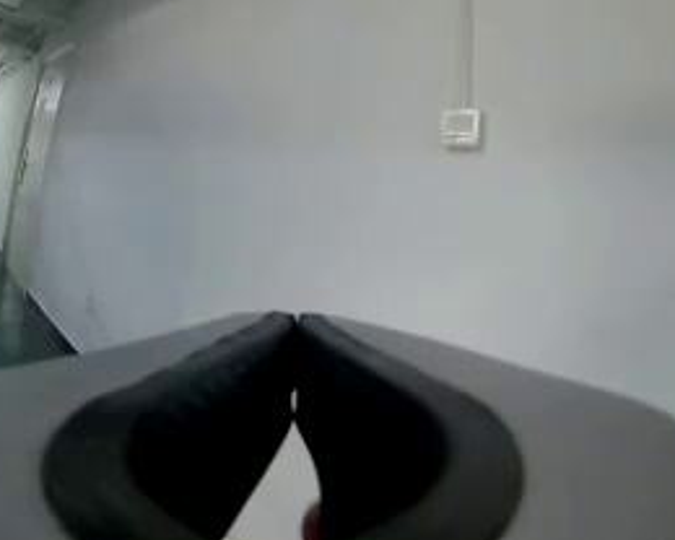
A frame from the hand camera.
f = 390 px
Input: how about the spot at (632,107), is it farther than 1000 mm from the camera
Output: No.
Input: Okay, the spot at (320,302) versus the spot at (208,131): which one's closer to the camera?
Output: spot at (320,302)
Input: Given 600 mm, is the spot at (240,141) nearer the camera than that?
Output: No.
